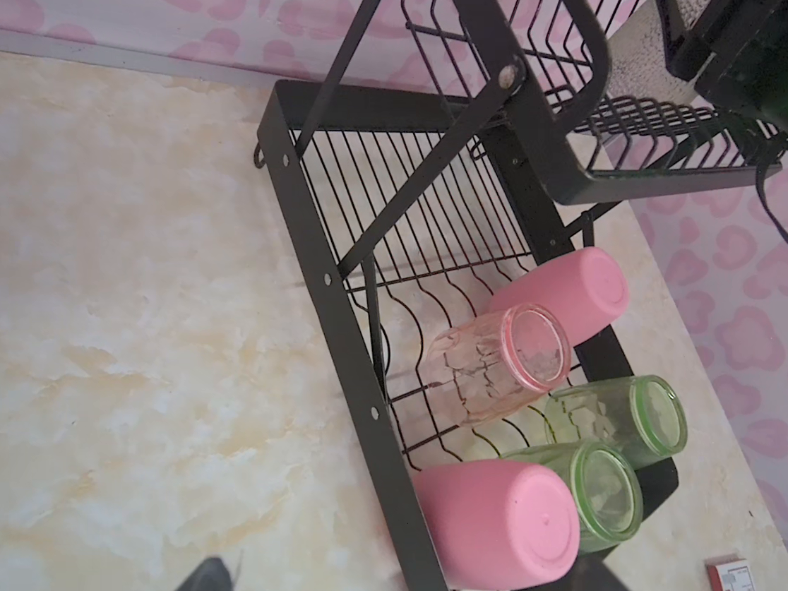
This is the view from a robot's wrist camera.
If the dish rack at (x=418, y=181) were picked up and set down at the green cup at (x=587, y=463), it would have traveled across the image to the right.
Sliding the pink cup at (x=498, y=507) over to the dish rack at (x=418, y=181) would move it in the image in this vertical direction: up.
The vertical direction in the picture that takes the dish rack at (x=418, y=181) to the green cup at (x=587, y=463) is down.
